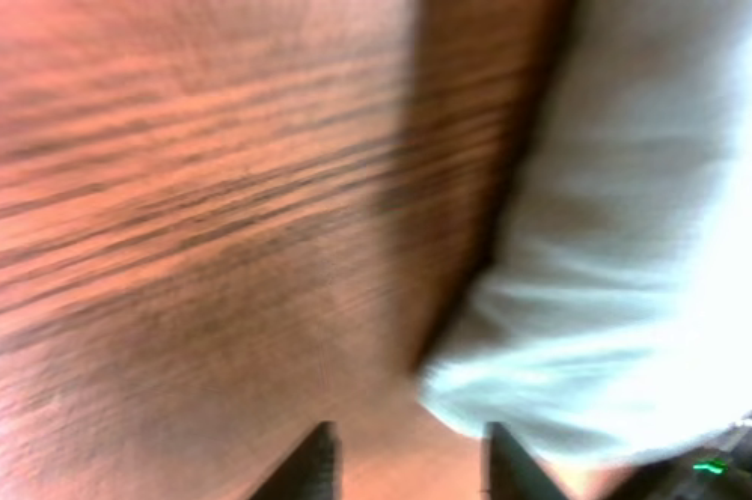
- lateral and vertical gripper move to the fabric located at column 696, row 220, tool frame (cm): right 5.0, up 4.3
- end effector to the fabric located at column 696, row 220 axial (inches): 0.4
